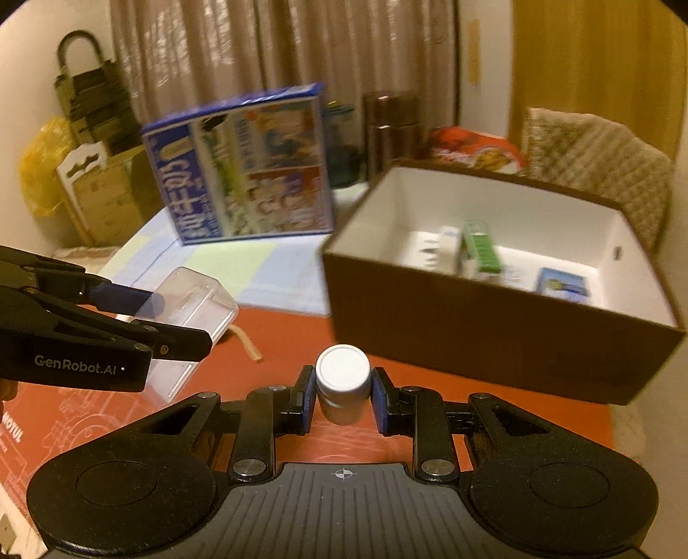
Estimate, in the real 3D scene, the distance from pixel [193, 102] to pixel [293, 104].

147.4 cm

In this image, is pixel [363, 322] over 18 cm away from the camera?

yes

If you measured straight from pixel [568, 170] to pixel [462, 96] with a ruler, what would you get?

78.1 cm

What is the depth value of pixel [568, 170]?

50.1 cm

quick check: pixel [293, 104] or pixel [193, 102] closer to cam?

pixel [293, 104]

